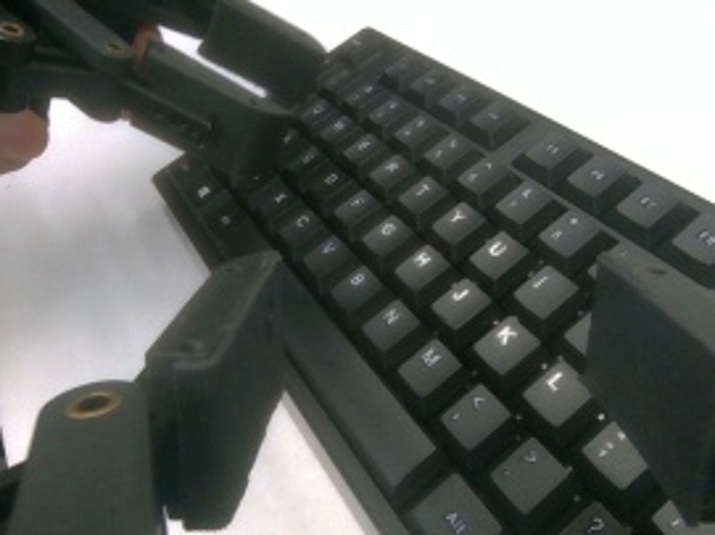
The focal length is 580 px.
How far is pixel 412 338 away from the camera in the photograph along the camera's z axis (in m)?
0.165

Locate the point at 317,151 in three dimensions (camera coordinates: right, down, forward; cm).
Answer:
(-1.5, -4.6, 22.9)

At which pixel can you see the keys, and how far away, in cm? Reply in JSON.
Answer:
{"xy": [447, 241], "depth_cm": 17.9}

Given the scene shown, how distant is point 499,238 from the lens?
0.173 metres

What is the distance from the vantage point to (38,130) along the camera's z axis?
0.649 feet

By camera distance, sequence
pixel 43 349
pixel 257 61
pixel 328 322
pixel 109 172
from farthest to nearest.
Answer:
pixel 109 172 > pixel 43 349 > pixel 257 61 > pixel 328 322

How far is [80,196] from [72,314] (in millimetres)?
81

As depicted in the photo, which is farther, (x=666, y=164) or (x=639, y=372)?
(x=666, y=164)

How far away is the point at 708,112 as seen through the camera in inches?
8.11

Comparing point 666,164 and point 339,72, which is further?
point 339,72

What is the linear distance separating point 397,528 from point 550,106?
17.7 cm

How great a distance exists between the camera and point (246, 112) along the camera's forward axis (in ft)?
0.518

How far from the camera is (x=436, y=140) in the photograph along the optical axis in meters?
0.214

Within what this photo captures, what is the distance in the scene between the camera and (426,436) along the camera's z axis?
5.75 inches

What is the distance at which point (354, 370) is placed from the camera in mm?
166

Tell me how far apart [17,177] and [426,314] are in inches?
10.71

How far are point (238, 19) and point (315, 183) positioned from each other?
63 mm

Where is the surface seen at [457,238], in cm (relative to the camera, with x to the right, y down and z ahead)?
(3.2, -0.9, 17.9)
